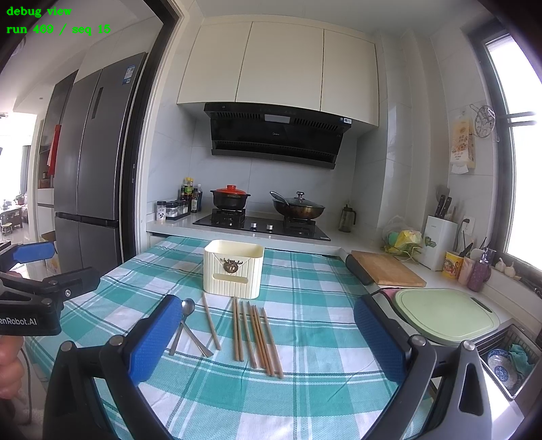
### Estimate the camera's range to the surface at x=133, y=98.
766 mm.

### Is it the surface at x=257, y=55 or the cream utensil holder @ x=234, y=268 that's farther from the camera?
The surface at x=257, y=55.

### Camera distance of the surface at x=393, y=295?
491 mm.

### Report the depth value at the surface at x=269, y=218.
1543 mm.

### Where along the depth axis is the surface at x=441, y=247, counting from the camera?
717 mm.

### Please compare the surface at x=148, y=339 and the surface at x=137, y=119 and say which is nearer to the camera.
The surface at x=148, y=339.

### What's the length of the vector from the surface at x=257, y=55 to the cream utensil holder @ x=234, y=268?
1275 mm.

